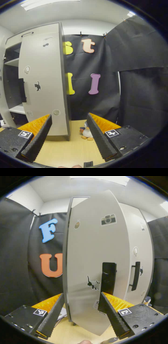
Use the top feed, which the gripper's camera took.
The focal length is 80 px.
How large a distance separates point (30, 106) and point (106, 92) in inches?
37.40

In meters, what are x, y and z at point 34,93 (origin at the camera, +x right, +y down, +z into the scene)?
(-0.273, 0.059, 0.344)

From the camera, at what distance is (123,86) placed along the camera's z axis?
812 millimetres

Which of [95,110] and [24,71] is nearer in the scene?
[24,71]

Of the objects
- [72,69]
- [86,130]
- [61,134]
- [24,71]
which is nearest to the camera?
[24,71]

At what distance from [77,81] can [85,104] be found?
392mm

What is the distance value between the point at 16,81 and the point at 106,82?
3.640 ft

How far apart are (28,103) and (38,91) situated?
0.380 ft

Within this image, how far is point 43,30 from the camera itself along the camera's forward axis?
346 mm

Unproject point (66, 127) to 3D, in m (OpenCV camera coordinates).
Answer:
(-0.097, 0.321, 0.401)

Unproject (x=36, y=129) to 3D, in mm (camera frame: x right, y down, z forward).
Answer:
(-64, 77, 72)

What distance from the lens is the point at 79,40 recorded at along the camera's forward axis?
977 millimetres

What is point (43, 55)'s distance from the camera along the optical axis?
1.147 ft

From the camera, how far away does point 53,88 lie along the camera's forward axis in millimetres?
371

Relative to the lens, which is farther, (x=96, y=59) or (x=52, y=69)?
(x=96, y=59)

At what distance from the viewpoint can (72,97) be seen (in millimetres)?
966

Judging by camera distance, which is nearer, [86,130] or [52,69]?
[52,69]

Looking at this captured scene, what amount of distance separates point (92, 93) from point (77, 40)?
0.92 meters

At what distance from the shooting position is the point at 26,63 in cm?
32.6

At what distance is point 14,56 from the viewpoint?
0.43 m

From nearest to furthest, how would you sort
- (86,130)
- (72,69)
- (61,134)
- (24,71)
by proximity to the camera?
(24,71) → (61,134) → (86,130) → (72,69)

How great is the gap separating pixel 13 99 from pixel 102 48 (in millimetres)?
1357

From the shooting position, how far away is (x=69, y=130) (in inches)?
16.00
